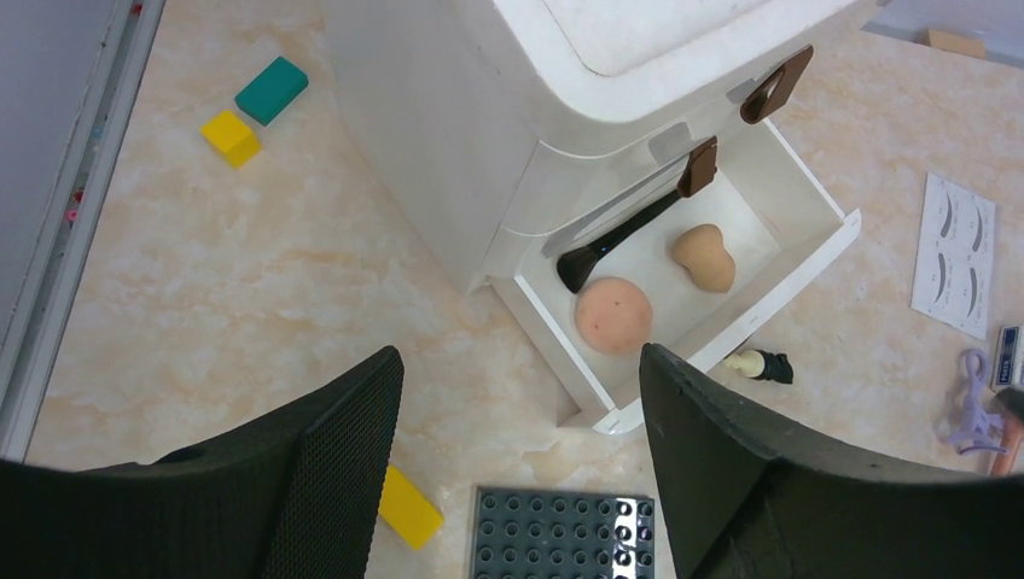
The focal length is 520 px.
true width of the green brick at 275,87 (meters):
0.03
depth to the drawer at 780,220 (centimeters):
43
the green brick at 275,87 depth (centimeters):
38
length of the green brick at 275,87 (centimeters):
5
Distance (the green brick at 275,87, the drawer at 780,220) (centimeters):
41
